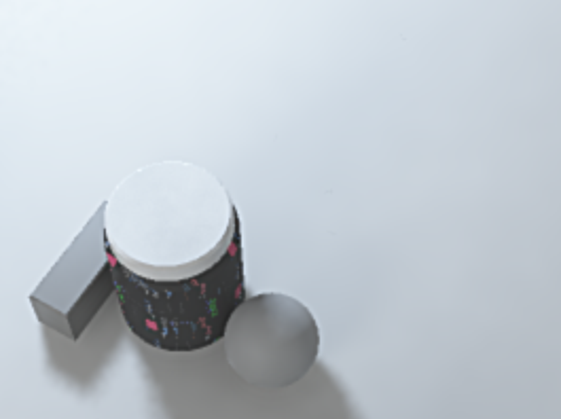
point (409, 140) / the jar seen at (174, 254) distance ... 23 centimetres.
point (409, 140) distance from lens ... 79 centimetres.
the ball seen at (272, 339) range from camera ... 65 centimetres.
